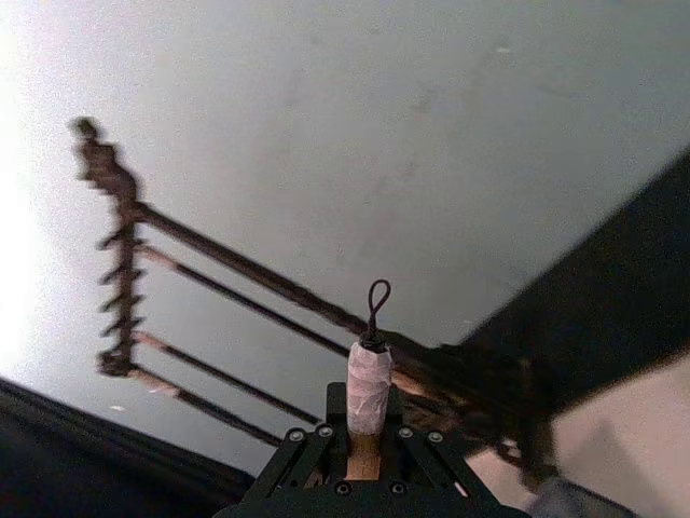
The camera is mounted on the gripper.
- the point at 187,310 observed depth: 63.9 cm.
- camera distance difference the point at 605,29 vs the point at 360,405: 14.6 cm.
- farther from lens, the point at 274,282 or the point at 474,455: The point at 474,455.
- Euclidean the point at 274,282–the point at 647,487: 24.0 cm.
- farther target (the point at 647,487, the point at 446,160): The point at 446,160.
